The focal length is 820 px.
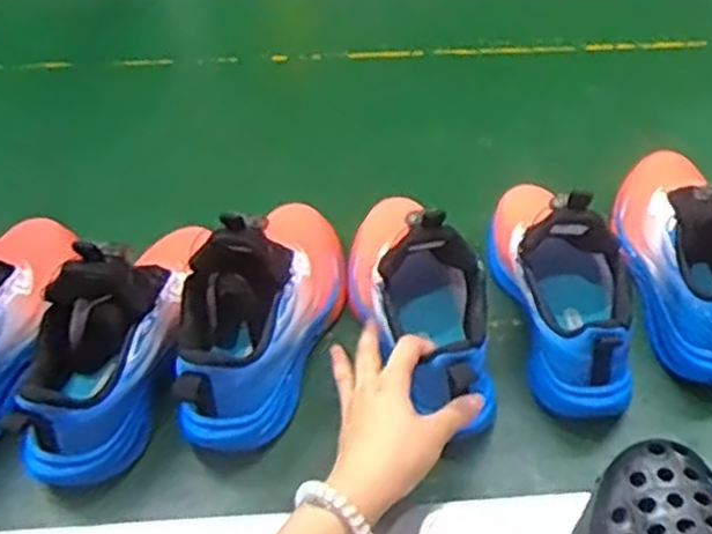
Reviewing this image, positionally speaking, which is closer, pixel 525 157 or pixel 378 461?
pixel 378 461

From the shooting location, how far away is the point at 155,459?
66.6 centimetres

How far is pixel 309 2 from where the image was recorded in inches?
46.35

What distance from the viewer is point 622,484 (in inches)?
17.82

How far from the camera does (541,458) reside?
0.632 metres

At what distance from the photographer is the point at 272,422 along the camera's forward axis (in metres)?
0.649

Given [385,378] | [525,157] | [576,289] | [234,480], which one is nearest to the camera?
[385,378]

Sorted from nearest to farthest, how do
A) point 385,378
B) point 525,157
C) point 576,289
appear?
point 385,378 < point 576,289 < point 525,157

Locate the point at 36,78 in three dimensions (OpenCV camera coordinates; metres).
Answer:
(-0.370, -0.222, 1.000)

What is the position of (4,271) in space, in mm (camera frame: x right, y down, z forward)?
(-281, 2, 703)

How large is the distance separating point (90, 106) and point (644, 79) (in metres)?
0.656

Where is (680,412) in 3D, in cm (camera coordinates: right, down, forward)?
(26.2, 11.8, 63.9)

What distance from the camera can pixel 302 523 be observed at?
0.496 metres

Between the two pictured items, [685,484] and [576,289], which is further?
[576,289]

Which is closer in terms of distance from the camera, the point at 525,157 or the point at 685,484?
the point at 685,484

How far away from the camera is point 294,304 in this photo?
0.649 m

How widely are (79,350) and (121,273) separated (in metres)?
0.092

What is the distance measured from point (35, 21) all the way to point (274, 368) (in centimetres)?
77.9

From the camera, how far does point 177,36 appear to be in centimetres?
117.6

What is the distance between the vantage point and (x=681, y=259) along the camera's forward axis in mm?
623

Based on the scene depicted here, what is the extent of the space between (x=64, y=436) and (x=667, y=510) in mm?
410

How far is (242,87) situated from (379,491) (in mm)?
612

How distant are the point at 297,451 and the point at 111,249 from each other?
0.683ft
